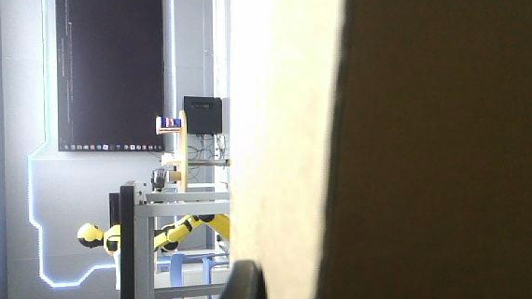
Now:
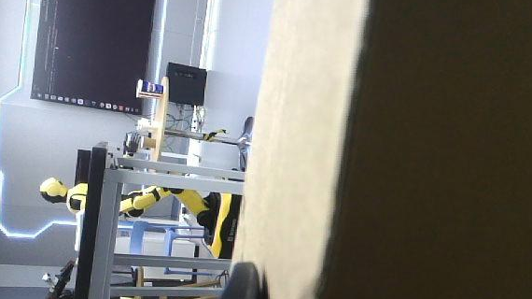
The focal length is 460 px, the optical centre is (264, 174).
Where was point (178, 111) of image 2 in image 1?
[199, 142]
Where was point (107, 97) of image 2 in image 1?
[130, 139]
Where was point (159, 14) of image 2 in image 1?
[168, 52]
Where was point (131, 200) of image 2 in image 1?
[164, 234]
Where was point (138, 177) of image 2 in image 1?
[168, 209]
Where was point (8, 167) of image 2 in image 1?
[46, 220]
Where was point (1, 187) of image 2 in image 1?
[41, 240]
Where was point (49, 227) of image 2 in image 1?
[91, 273]
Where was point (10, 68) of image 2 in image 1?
[36, 125]
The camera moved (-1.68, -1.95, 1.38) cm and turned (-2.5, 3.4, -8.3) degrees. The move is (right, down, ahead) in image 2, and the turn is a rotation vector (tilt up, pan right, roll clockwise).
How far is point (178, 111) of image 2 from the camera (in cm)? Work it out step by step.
Match in image 1: (199, 142)
Lens distortion: small
With the camera's turn undone = (199, 142) rotated by (2.5, -3.4, 8.3) degrees = (177, 110)
Parallax in x = 177 - 178 = -1 px, too small to triangulate
Depth ≈ 577.3 cm
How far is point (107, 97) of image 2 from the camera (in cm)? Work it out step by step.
Match in image 1: (130, 139)
Lens distortion: small
With the camera's turn undone = (130, 139) rotated by (2.5, -3.4, 8.3) degrees = (107, 96)
Parallax in y = 96 - 97 = -1 px, too small to triangulate
Depth ≈ 557.9 cm
